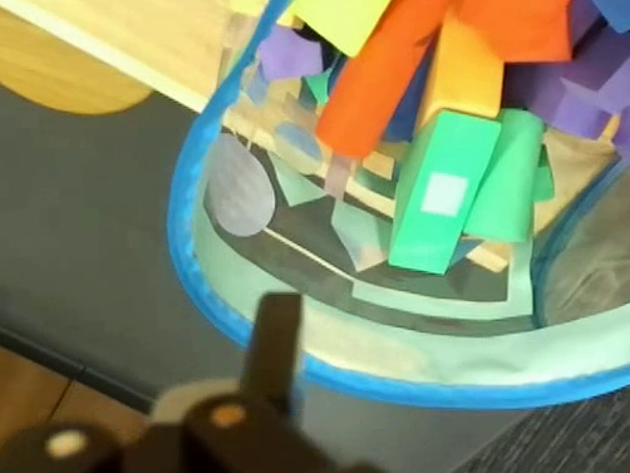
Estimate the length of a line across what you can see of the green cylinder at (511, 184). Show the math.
True size: about 8.1 cm
Opposite edges: (493, 241), (534, 116)
Size in pixels = sqrt((534 - 493)^2 + (241 - 116)^2) = 132 px
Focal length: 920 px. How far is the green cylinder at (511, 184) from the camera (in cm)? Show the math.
Depth = focal length * true size / size in pixels = 920 * 8.1 / 132 = 56.5 cm
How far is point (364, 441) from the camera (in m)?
2.722
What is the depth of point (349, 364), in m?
0.529
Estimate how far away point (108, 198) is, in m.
2.322
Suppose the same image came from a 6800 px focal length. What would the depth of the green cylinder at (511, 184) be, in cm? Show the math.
Depth = focal length * true size / size in pixels = 6800 * 8.1 / 132 = 417.3 cm
